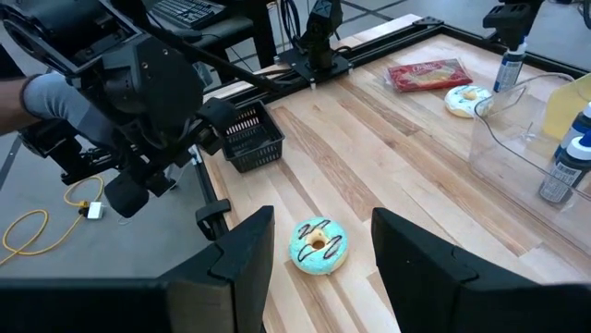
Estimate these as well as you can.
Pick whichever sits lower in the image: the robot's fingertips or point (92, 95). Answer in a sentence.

The robot's fingertips are lower in the image.

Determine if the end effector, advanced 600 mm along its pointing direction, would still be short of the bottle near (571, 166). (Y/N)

N

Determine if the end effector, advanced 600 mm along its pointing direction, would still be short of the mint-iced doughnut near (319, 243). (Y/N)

N

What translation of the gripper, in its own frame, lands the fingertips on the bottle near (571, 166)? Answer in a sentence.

It's 332 mm to the right, 73 mm down and 253 mm forward in the gripper's frame.

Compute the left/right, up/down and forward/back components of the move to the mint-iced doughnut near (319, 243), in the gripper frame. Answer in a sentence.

It's 20 mm to the right, 186 mm down and 254 mm forward in the gripper's frame.

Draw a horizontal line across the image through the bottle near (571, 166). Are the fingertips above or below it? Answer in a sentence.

In the image, the fingertips are below the bottle near (571, 166).

